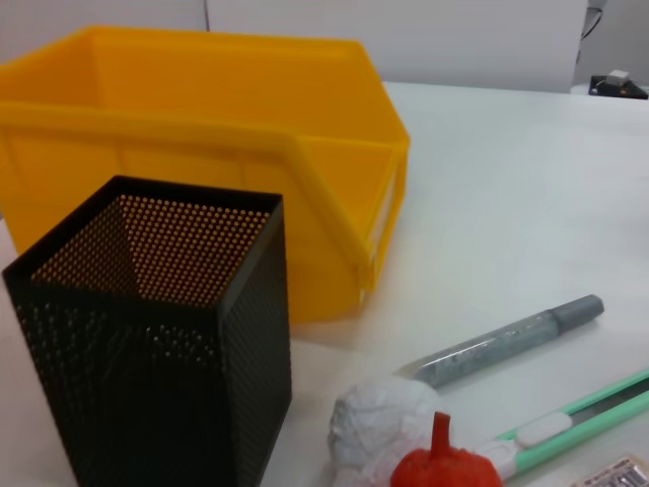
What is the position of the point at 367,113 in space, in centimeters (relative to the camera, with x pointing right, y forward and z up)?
(3.1, 38.3, 8.3)

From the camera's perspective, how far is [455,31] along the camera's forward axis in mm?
650

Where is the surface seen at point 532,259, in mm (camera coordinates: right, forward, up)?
(134, 386, -8)

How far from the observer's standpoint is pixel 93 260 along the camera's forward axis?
237mm

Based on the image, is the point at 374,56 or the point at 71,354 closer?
the point at 71,354

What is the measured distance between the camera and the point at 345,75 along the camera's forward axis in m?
0.37

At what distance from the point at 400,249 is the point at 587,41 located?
202.2 centimetres

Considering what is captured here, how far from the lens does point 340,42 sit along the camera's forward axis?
0.37 m

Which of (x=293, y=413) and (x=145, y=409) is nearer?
(x=145, y=409)

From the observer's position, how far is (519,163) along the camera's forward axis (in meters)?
0.50

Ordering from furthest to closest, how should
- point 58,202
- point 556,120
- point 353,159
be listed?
1. point 556,120
2. point 353,159
3. point 58,202

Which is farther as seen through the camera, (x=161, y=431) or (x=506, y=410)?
(x=506, y=410)

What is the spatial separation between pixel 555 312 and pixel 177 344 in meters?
0.21

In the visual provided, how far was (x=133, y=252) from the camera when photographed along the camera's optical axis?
26.4 cm

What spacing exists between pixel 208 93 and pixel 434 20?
342mm

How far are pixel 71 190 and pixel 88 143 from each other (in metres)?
0.03

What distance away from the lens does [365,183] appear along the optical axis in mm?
396

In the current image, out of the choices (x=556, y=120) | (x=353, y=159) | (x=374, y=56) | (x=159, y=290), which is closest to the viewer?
(x=159, y=290)

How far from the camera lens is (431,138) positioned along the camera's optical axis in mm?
548

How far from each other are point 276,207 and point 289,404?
108mm

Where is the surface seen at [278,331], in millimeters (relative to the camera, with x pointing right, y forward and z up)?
(-16, 248, -34)

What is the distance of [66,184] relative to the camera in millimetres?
313

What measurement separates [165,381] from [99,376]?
24mm
